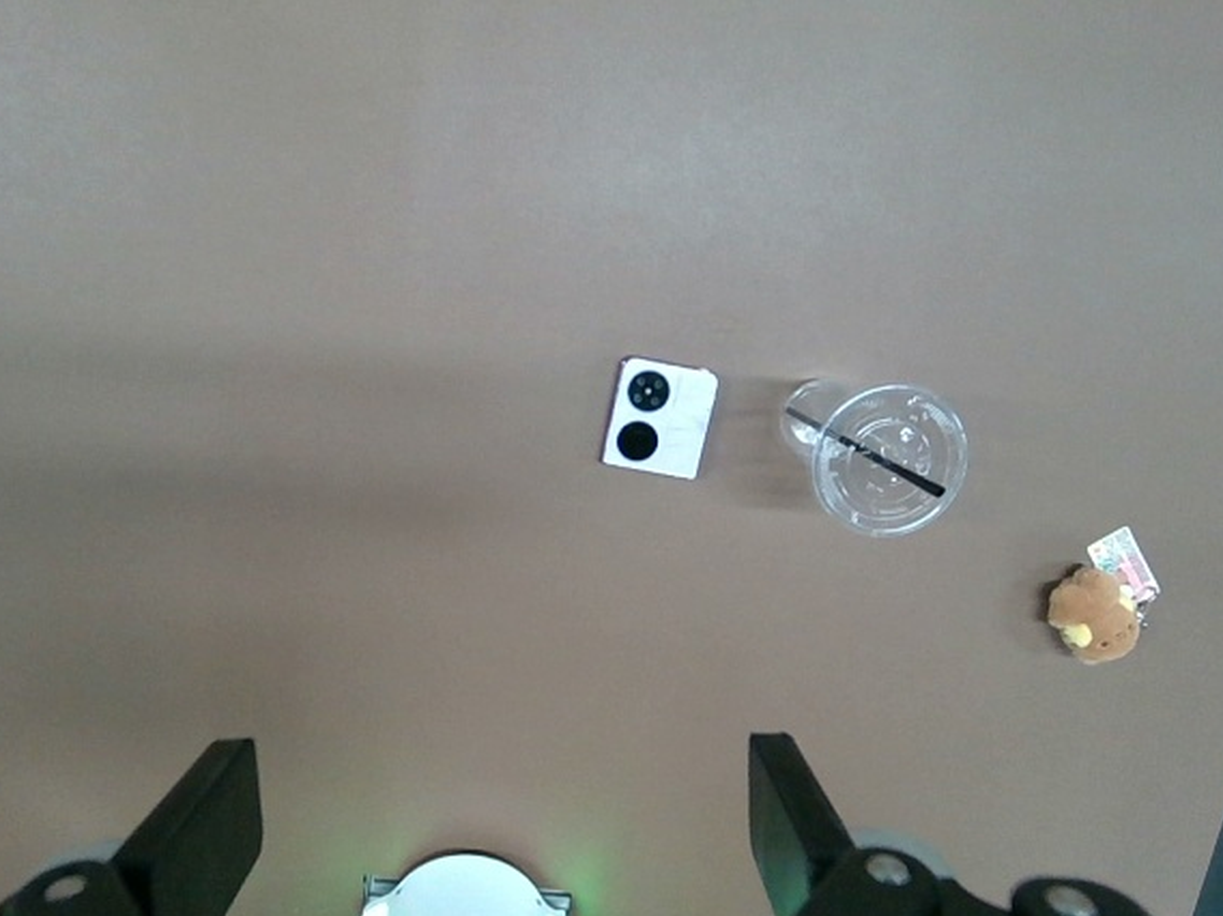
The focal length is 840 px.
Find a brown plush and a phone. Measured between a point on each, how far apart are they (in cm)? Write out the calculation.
Brown plush: at (1097, 611), depth ≈ 66.7 cm
Phone: at (660, 416), depth ≈ 64.3 cm
Offset in the image plane ≈ 39.0 cm
Depth offset = 66.7 − 64.3 = 2.4 cm
Distance = √(offset in the image plane² + depth offset²) = √(39.0² + 2.4²) = 39.1 cm
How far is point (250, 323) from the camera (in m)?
0.627
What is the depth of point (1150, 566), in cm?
68.7
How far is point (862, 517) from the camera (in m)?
0.624
